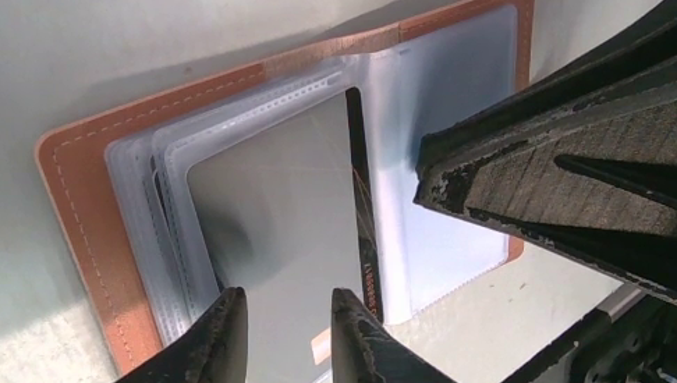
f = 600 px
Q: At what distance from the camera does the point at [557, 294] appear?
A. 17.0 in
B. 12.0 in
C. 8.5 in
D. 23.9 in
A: B
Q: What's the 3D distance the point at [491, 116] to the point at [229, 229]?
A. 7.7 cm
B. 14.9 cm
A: A
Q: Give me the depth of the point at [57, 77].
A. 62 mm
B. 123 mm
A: B
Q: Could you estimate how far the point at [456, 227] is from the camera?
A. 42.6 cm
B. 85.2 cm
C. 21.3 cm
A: C
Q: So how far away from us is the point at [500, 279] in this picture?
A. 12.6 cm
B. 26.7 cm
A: B
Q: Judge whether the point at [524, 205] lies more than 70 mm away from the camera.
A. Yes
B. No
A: A
